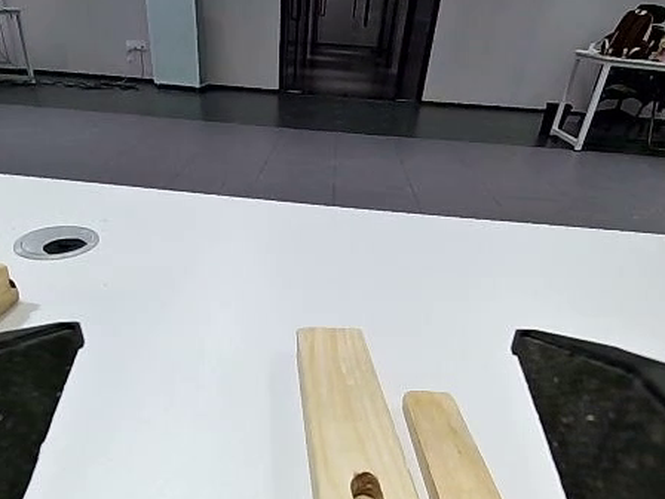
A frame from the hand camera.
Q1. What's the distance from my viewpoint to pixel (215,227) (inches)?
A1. around 15.4 in

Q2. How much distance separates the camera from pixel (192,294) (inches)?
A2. around 11.6 in

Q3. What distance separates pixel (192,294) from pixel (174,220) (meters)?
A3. around 0.128 m

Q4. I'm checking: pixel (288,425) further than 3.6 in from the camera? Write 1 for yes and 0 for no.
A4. 1

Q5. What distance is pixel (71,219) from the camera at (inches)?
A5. around 14.9 in

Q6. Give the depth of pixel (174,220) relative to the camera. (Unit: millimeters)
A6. around 399 mm

